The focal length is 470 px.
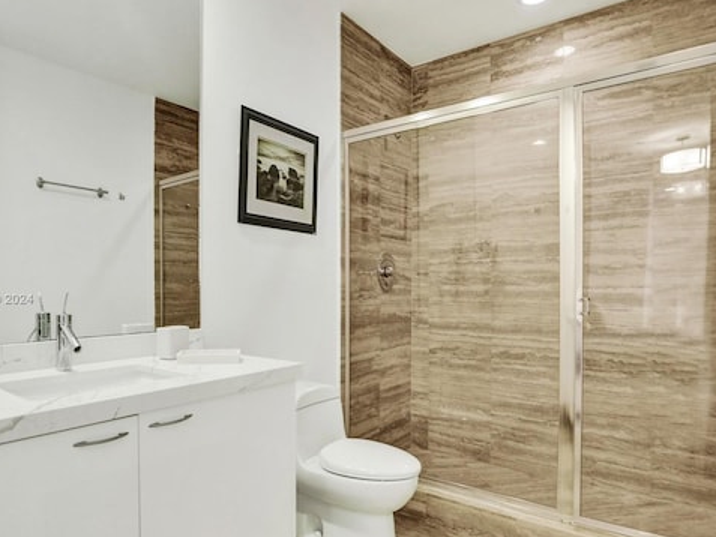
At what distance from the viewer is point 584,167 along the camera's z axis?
2.14m

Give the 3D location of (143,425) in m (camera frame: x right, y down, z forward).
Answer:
(-0.51, 0.37, 1.04)

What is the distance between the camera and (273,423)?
139cm

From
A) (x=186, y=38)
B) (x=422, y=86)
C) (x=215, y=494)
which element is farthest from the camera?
(x=422, y=86)

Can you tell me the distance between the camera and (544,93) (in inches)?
86.9

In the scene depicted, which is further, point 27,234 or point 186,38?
point 186,38

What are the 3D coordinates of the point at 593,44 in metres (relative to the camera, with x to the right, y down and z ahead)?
(1.19, -1.13, 2.57)

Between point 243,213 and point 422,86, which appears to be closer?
point 243,213

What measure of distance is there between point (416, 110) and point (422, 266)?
1142mm

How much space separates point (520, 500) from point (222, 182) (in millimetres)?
1923

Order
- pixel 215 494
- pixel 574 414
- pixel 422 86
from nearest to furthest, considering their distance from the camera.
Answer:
pixel 215 494 → pixel 574 414 → pixel 422 86

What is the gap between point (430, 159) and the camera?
256 centimetres

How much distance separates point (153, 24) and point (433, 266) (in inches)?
65.0

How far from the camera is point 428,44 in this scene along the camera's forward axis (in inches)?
113

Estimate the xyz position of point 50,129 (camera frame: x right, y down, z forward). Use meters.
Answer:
(-0.91, -0.41, 1.34)

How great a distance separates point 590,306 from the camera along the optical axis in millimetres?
2090

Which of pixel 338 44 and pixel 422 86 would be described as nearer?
pixel 338 44

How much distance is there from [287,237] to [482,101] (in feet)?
3.78

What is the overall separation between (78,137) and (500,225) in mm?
1818

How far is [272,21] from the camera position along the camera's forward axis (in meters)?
2.09

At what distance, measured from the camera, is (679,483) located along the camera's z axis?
6.17 ft

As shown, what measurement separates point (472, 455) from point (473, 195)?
4.26ft

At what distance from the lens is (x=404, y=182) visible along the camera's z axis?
103 inches
